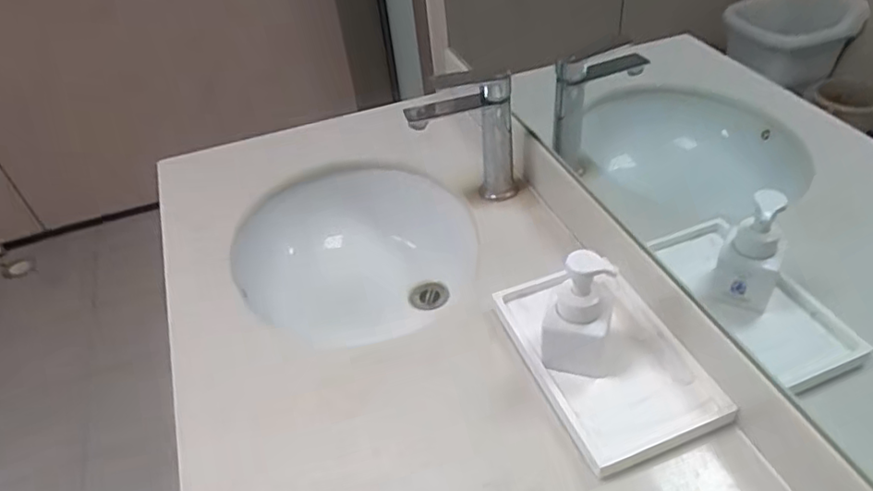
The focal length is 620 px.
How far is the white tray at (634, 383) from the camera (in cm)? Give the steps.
Edge pixels: (560, 270), (670, 450)
Physical size ≈ 23.3 cm
Size in pixels = √((670 − 560)² + (450 − 270)²) = 211 px
Distance = focal length × physical size ÷ size in pixels = 620 × 23.3 ÷ 211 = 68.5 cm
